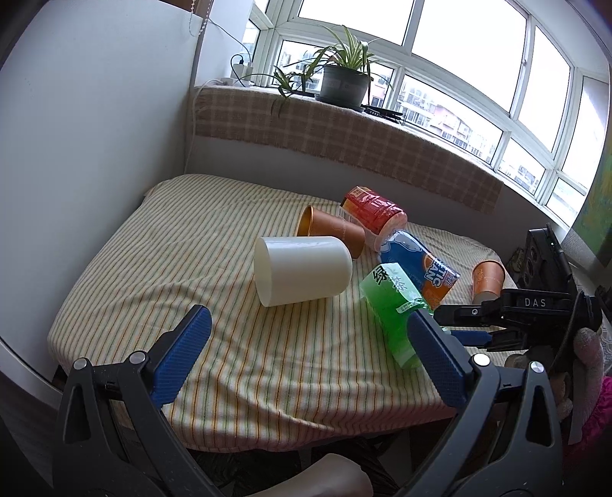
Query: What's the camera depth reading for the spot at (x=243, y=123) (cm)? Roughly is fine.
Result: The spot at (x=243, y=123) sits about 50 cm away.
Query: What's the camera depth reading for the spot at (x=439, y=241) (cm)? Roughly is fine.
Result: The spot at (x=439, y=241) sits about 47 cm away.
Query: What's the camera depth reading for the spot at (x=305, y=160) (cm)? Roughly is fine.
Result: The spot at (x=305, y=160) sits about 55 cm away.
